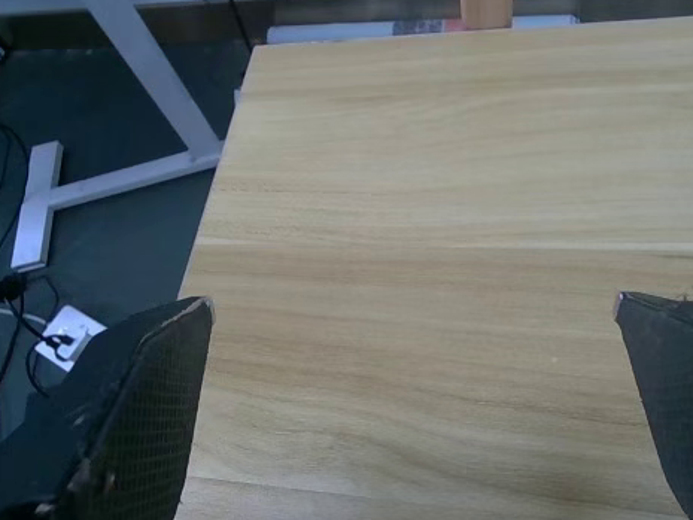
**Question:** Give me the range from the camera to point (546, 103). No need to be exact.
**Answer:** approximately 8 inches

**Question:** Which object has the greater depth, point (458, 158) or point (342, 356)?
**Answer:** point (458, 158)

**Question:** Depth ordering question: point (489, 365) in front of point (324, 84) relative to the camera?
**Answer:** yes

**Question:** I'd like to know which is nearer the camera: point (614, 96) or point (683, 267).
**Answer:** point (683, 267)

